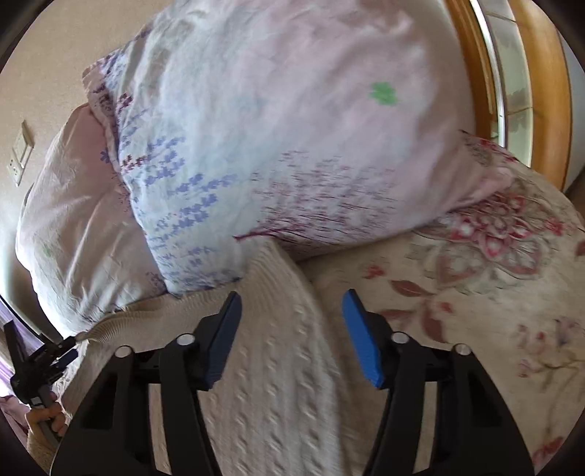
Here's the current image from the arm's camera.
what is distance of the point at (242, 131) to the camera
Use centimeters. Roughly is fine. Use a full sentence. From where the picture was taken, the point at (242, 131) is about 16 centimeters away.
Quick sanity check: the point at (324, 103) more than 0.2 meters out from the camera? no
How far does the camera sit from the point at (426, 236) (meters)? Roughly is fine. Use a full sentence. The range from the camera to the point at (426, 236) is 0.19 meters.
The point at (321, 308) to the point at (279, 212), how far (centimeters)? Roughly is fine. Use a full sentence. The vector from the point at (321, 308) to the point at (279, 212) has a length of 8 centimeters.
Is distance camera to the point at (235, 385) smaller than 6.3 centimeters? no
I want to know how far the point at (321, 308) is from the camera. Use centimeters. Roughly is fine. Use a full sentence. The depth of the point at (321, 308) is 16 centimeters.
